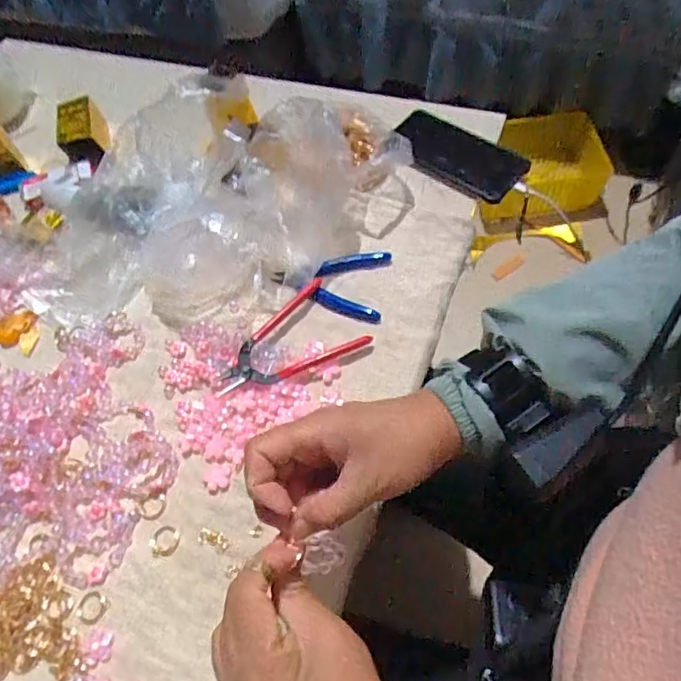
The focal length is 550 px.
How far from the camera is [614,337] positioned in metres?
0.337

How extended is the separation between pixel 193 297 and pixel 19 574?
281mm

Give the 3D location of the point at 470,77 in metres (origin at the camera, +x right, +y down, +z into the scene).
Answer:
(0.336, -0.680, 1.411)

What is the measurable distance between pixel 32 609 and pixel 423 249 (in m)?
0.473

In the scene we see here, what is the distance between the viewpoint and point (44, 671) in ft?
1.362

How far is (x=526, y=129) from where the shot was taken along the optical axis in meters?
1.275

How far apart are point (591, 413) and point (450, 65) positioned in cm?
124.7

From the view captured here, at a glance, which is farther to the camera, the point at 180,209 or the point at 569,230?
the point at 569,230

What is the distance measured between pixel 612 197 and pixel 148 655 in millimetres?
1253

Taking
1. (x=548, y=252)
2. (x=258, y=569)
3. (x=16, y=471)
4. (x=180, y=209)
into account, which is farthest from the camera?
(x=548, y=252)

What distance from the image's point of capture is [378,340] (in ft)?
1.714

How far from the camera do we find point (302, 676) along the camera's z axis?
277mm

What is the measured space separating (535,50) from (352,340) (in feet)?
3.653

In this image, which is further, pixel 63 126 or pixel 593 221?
pixel 593 221

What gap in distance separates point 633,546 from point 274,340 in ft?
1.126

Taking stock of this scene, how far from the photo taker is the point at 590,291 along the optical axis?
1.142 feet

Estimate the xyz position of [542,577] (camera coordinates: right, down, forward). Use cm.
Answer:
(20.1, 23.5, 53.9)

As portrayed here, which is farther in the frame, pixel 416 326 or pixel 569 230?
pixel 569 230

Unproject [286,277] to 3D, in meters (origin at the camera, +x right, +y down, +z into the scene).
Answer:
(-0.055, -0.064, 0.561)

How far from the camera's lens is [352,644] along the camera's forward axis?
30.4 centimetres

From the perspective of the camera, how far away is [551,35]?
1229 millimetres

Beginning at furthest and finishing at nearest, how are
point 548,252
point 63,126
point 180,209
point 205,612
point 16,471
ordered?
point 548,252 → point 63,126 → point 180,209 → point 16,471 → point 205,612

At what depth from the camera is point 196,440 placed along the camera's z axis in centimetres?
48.6
